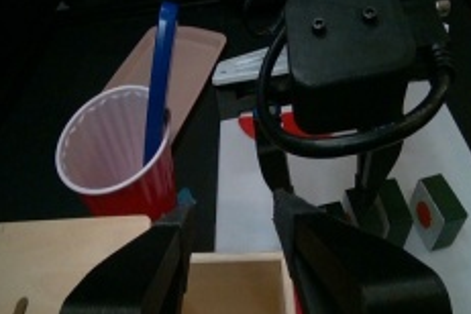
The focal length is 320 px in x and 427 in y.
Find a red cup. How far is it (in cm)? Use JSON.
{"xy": [98, 153], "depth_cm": 29.0}
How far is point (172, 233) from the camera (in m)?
0.107
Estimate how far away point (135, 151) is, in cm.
31.0
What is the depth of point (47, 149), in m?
0.406
